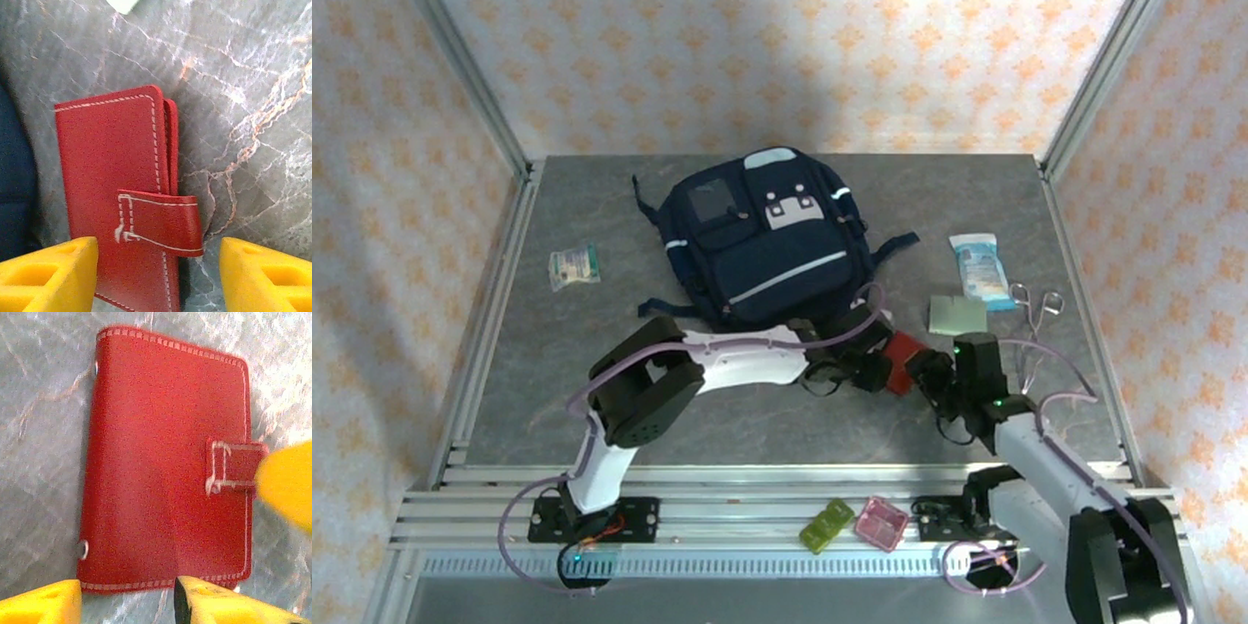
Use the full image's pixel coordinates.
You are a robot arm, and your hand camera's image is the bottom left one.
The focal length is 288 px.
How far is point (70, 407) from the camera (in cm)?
12.2
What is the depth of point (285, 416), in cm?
15.9
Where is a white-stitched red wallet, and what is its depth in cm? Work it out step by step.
Pixel: (163, 463)
Endpoints: (163, 587), (169, 338)
Size in the image = sqrt((169 - 163)**2 + (587 - 338)**2) = 249 px
Actual size ~ 10.3 cm
Depth = focal length * actual size / size in the image = 288 * 10.3 / 249 = 11.9 cm
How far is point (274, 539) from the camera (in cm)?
15.1
